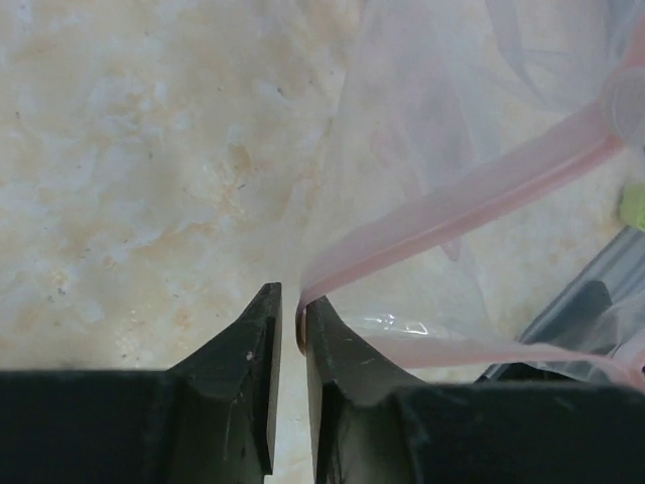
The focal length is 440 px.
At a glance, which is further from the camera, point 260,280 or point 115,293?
point 260,280

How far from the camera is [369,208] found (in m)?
0.352

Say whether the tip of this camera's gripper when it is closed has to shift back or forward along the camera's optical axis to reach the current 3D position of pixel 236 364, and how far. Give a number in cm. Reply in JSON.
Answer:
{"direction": "back", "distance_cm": 6.9}

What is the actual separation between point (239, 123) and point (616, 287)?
1.484 feet

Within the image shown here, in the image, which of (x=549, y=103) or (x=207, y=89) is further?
(x=549, y=103)

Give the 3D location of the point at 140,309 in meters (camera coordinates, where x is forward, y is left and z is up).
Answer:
(0.265, 0.115, -0.042)

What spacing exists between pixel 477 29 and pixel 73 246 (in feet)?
1.235

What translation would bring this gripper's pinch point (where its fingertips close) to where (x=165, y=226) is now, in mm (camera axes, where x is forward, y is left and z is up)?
(122, 89, 29)

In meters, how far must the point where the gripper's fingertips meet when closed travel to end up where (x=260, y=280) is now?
0.158

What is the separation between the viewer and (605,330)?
0.488m

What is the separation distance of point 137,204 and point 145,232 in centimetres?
1.8

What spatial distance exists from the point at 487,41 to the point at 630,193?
0.247m

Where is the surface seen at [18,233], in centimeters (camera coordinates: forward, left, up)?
(23.2, 17.2, 0.5)

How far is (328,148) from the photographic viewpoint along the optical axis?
0.326 metres

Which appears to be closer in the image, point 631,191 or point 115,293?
point 115,293

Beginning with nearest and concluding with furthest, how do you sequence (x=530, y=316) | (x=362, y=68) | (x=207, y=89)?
(x=207, y=89), (x=362, y=68), (x=530, y=316)

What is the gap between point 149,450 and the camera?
0.032 metres

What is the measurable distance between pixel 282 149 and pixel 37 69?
0.156m

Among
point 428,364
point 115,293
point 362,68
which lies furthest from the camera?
point 428,364

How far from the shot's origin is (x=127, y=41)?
25.5 cm

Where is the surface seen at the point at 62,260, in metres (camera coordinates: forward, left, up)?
(0.243, 0.152, -0.011)

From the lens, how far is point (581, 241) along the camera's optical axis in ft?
1.556

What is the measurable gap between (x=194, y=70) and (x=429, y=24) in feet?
0.691

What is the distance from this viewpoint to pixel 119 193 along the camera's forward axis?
257mm

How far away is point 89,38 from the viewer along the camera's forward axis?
0.245 meters

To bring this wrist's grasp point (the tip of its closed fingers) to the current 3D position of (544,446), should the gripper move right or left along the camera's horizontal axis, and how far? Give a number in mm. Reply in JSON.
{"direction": "right", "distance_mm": 27}

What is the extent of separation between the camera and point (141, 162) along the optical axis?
0.860 ft
